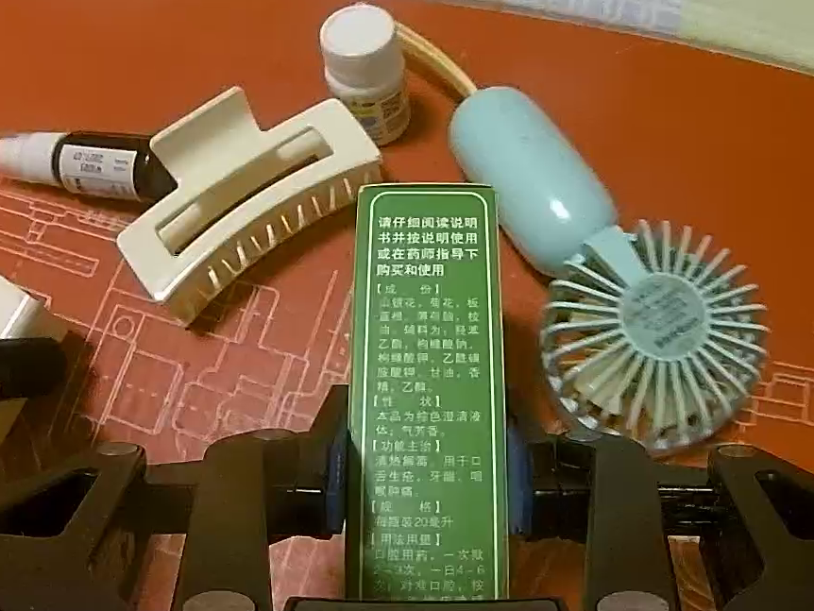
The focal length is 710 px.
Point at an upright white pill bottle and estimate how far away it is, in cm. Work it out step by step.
Position in the image: (366, 75)
Endpoints: (327, 83), (405, 67)
Apparent size = sqrt((405 - 327)^2 + (83 - 67)^2) = 80 px
Actual size ≈ 2.6 cm
Depth = focal length * actual size / apparent size = 710 * 2.6 / 80 = 23.1 cm
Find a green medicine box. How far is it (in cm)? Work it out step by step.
Position in the image: (428, 386)
Endpoints: (349, 392), (505, 392)
Apparent size = 505 - 349 = 156 px
Actual size ≈ 2.7 cm
Depth = focal length * actual size / apparent size = 710 * 2.7 / 156 = 12.3 cm
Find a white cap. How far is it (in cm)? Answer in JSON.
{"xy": [27, 158], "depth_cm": 23.8}
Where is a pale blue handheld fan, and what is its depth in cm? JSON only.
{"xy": [617, 311], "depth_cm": 17.9}
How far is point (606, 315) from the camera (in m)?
0.18
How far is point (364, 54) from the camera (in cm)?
21.5
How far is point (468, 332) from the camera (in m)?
0.12
